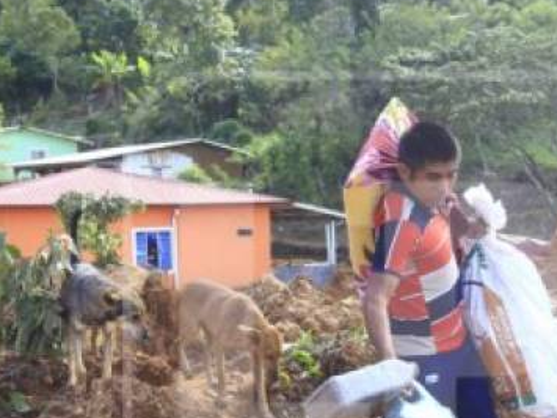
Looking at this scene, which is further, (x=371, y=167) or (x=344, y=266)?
(x=344, y=266)

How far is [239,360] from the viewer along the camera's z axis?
6.40 meters

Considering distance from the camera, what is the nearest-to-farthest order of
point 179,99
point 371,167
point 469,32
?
point 371,167 → point 469,32 → point 179,99

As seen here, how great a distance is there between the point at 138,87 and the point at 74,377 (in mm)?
31005

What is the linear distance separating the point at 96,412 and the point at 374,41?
2195 cm

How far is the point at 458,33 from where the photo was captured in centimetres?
2553

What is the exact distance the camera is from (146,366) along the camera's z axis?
628 cm

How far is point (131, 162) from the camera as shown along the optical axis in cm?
2406

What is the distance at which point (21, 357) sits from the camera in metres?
6.52

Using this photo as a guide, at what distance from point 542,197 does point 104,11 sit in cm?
2576

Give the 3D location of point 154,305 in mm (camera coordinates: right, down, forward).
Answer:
(-827, 649, 7771)

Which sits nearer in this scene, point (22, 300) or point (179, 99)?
point (22, 300)

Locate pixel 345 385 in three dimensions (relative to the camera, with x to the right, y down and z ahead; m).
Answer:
(0.21, 0.55, 3.56)

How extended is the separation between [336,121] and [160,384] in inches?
622

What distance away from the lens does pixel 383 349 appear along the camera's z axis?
148 inches

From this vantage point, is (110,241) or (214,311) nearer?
(214,311)

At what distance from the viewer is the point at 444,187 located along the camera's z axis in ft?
12.8

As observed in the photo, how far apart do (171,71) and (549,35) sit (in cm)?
1418

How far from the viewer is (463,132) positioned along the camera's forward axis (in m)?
18.9

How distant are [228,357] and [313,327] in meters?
0.98

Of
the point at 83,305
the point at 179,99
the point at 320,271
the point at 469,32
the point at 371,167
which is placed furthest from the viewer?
the point at 179,99

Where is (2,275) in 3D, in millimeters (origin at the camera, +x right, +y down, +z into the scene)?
(-1583, 391, 6773)

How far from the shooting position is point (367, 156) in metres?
4.10
